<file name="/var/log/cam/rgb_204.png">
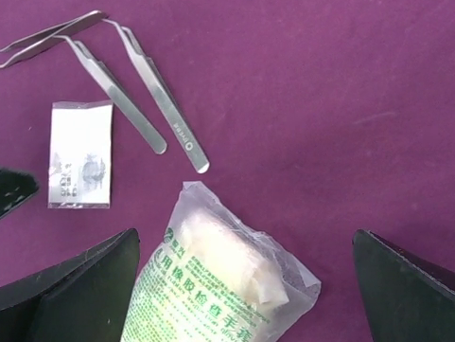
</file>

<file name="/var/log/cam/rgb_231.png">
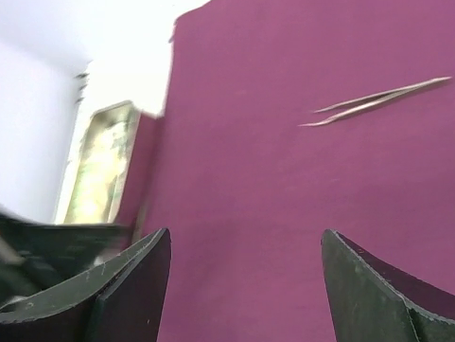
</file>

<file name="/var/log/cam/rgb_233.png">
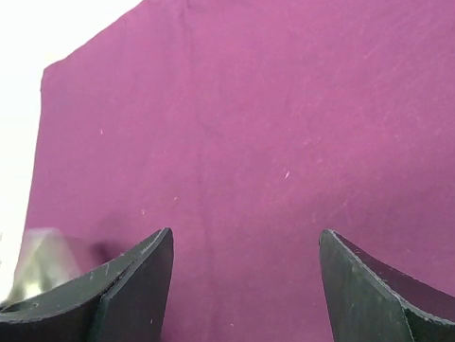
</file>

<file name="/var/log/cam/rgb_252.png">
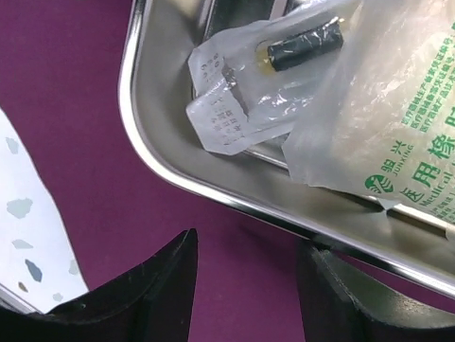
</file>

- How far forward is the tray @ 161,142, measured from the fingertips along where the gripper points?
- 0.8 in.
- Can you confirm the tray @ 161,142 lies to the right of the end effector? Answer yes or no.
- No.
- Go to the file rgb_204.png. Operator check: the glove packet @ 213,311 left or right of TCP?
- Left.
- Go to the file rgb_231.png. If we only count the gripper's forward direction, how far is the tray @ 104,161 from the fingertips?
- 11.5 in.
